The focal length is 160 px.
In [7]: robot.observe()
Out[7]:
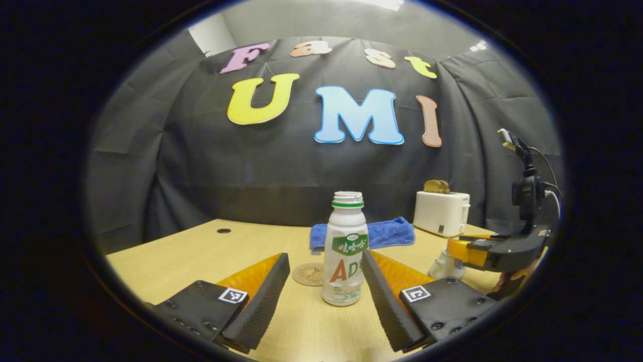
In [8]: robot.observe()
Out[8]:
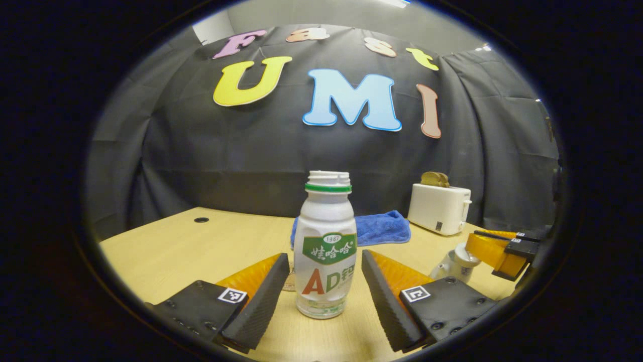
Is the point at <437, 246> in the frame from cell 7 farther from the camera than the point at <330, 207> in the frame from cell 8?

yep

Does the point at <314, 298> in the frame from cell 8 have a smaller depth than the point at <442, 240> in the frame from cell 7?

yep

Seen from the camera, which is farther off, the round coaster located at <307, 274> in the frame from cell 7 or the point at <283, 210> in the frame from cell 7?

point at <283, 210> in the frame from cell 7

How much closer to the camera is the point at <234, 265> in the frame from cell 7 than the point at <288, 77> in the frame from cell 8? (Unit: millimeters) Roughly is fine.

203

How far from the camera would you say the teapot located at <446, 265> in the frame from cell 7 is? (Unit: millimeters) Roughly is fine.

191

